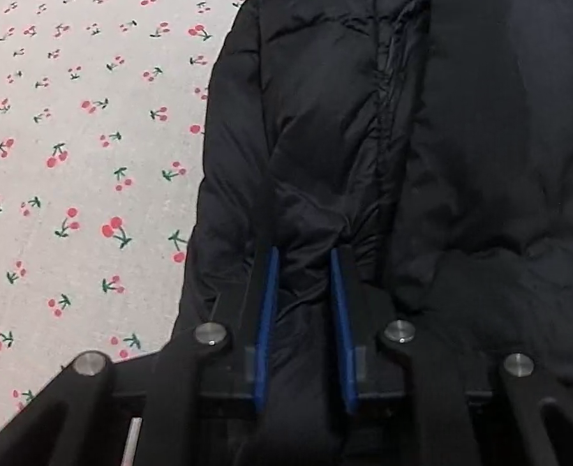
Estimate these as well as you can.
What depth would a depth sensor at the camera report for the spot at (272,43)? Use centimeters. 15.1 centimetres, roughly.
quick q: the spot at (395,412) under 10 centimetres from the cam? (yes/no) yes
What is the distance between the spot at (471,382) and the spot at (401,2), measured point to point? Use centimeters. Estimated: 16.4 centimetres.
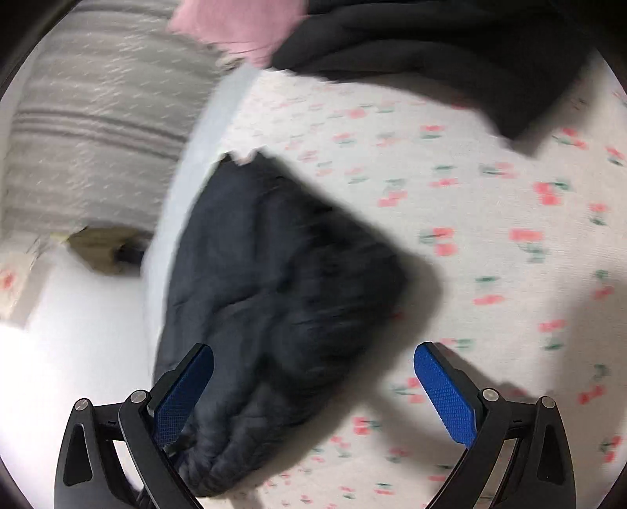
What depth would a depth sensor at the camera report for the spot at (152,162)? Use centimeters. 160.3 centimetres, roughly.
quick q: the spot at (491,281) under 7 centimetres from the cam? (yes/no) no
What is the distance between the spot at (359,178) and the spot at (443,87), measured point to point? Use centimeters. Estimated: 9.9 centimetres.
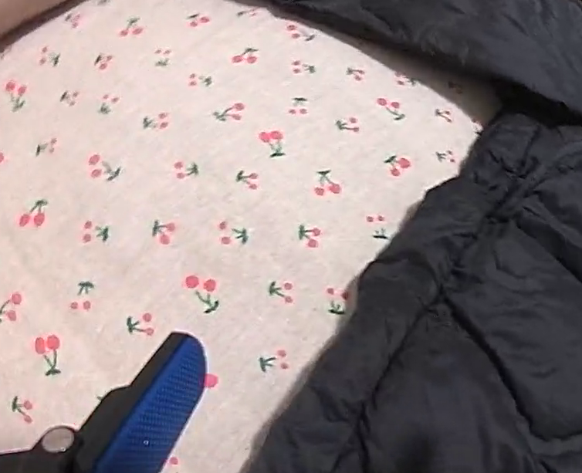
What depth would a depth sensor at the camera report for the spot at (366,86)? Use centimeters. 28.1 centimetres, roughly.
quick q: the spot at (173,314) under 11 centimetres from the cam? (yes/no) no
What is the distance between the spot at (393,163) and the spot at (496,265), measured point to point? Use centimeters. Estimated: 8.4 centimetres.
